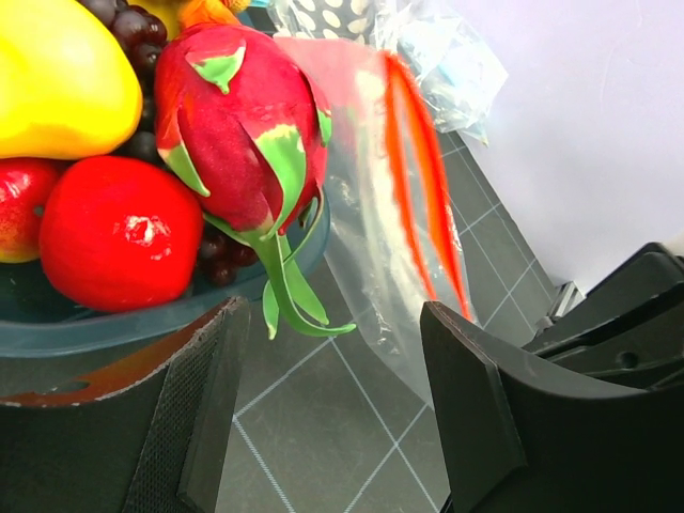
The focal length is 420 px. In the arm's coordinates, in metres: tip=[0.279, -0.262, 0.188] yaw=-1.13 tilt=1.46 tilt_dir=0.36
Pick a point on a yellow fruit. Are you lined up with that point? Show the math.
Yellow fruit: at (59, 75)
Where the gripper would land if it went straight down: (178, 404)
Gap right in the picture: about -0.110 m
Gap up in the picture: about 0.091 m
Picture right, in the arm's axes = (cos(yaw), sin(yaw)) = (cos(-1.13), sin(-1.13)) = (0.427, -0.904)
Picture up, in the arm's axes = (-sin(yaw), cos(yaw)) = (0.904, 0.427)
Move = gap right * picture right + gap up * picture up = -0.110 * (0.427, -0.904) + 0.091 * (0.904, 0.427) = (0.035, 0.138) m
Goal = tip + move = (0.279, -0.262) + (0.035, 0.138) = (0.314, -0.124) m
Distance to move = sqrt(0.035^2 + 0.138^2) = 0.142 m
Lined up (within 0.02 m)? 0.142 >= 0.02, so no
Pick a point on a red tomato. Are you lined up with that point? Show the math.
Red tomato: at (123, 230)
Where the gripper would land if it went straight down: (178, 404)
Gap right in the picture: about -0.068 m
Gap up in the picture: about 0.046 m
Picture right, in the arm's axes = (cos(yaw), sin(yaw)) = (cos(-1.13), sin(-1.13)) = (0.427, -0.904)
Picture up, in the arm's axes = (-sin(yaw), cos(yaw)) = (0.904, 0.427)
Move = gap right * picture right + gap up * picture up = -0.068 * (0.427, -0.904) + 0.046 * (0.904, 0.427) = (0.013, 0.081) m
Goal = tip + move = (0.279, -0.262) + (0.013, 0.081) = (0.292, -0.181) m
Distance to move = sqrt(0.013^2 + 0.081^2) = 0.082 m
Lined up (within 0.02 m)? 0.082 >= 0.02, so no
